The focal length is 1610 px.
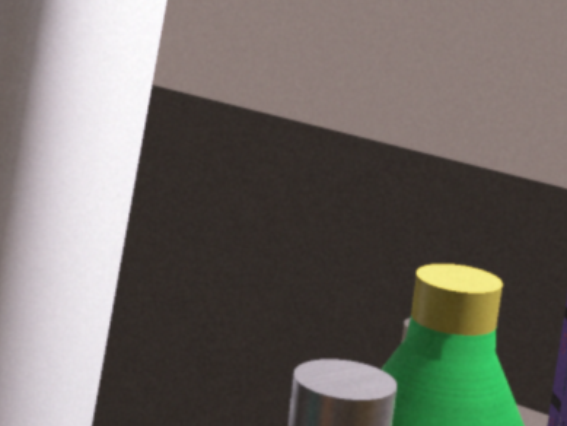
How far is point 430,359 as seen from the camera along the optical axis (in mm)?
574

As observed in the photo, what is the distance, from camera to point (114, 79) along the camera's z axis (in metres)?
0.59

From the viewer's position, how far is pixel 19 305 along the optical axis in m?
0.59

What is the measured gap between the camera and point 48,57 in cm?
57.7

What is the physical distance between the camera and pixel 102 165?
594 mm

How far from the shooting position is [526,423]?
1.27 m

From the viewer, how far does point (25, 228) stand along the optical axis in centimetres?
58.8

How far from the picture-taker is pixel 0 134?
58.5 cm
